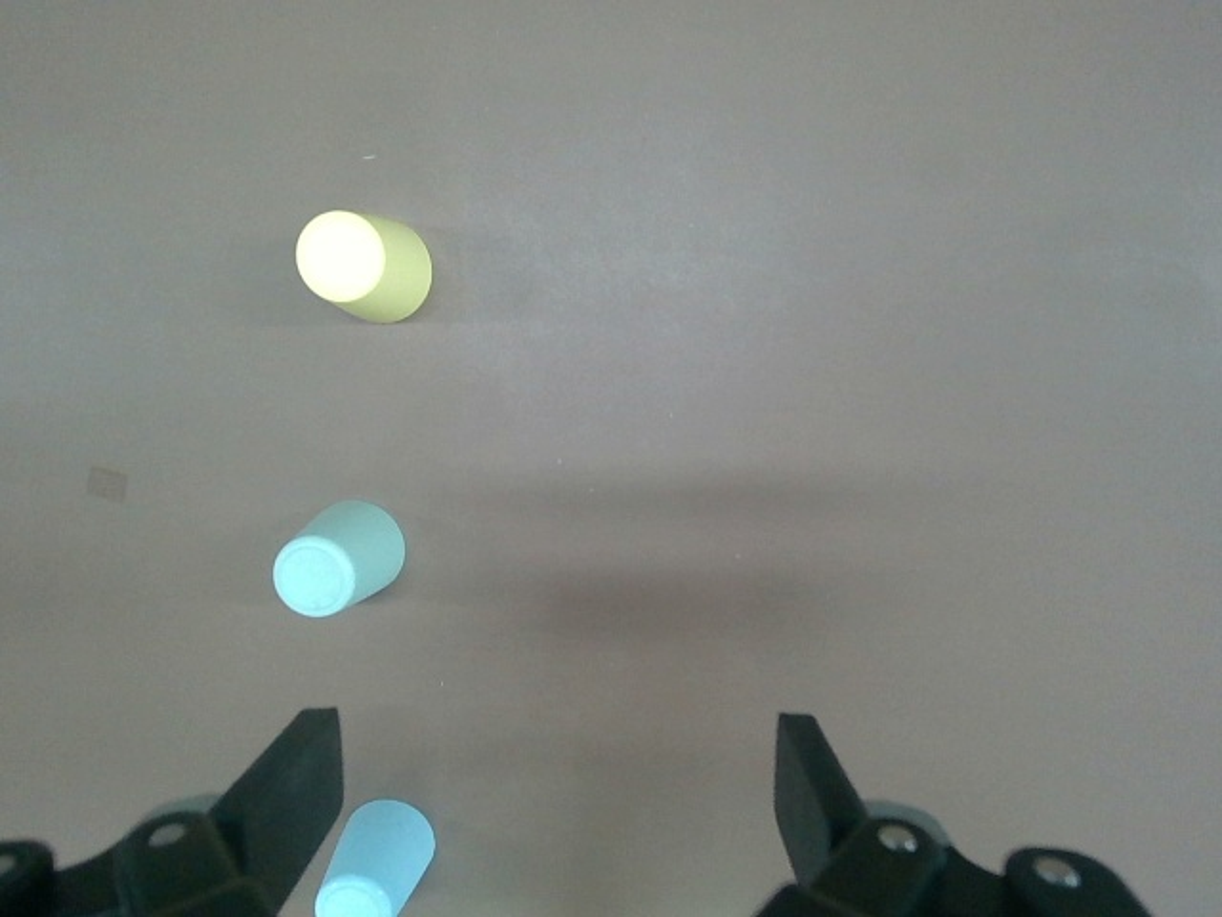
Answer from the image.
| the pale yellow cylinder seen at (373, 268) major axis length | 9.8 cm |
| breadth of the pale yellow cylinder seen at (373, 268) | 6.8 cm |
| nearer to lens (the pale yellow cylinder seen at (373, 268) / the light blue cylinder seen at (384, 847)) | The pale yellow cylinder |
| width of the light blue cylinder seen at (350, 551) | 6.9 cm |
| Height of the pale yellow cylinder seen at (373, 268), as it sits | 9.0 cm |
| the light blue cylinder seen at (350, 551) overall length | 9.8 cm |
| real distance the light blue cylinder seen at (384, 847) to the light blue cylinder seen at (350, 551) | 24.1 cm |
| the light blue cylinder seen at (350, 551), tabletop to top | 8.9 cm |
